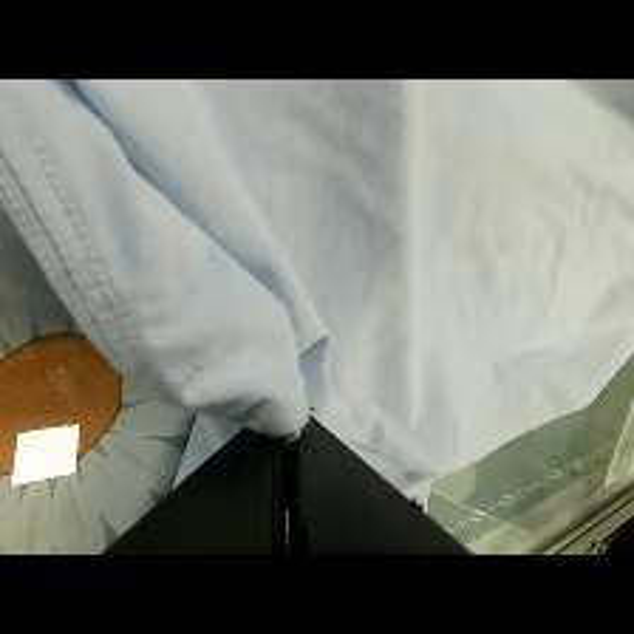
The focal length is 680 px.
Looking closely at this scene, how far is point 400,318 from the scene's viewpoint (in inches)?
9.39

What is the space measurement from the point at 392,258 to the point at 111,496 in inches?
4.49

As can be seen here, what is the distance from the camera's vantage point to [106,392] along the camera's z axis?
0.173m

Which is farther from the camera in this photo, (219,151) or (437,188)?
(437,188)

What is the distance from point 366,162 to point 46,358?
0.108 metres

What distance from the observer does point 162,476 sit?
0.197 metres

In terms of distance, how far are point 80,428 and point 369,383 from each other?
10.8 cm

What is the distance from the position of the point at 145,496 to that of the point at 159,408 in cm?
2.8

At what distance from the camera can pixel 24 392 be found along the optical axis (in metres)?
0.157

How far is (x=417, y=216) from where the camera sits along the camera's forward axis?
22.6 cm

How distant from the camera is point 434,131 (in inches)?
8.53

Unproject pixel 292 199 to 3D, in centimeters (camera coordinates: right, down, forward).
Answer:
(-0.1, -3.7, 19.4)

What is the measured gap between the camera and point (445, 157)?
0.742 ft

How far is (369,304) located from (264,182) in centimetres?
6.3

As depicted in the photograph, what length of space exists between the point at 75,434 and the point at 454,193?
15.0cm

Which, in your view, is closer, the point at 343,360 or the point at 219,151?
the point at 219,151

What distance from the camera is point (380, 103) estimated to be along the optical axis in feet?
0.645

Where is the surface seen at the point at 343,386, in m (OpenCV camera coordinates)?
(0.017, 0.020, 0.235)

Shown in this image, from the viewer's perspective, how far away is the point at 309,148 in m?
0.191

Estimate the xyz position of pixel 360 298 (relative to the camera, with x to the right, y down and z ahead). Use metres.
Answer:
(0.022, -0.010, 0.225)
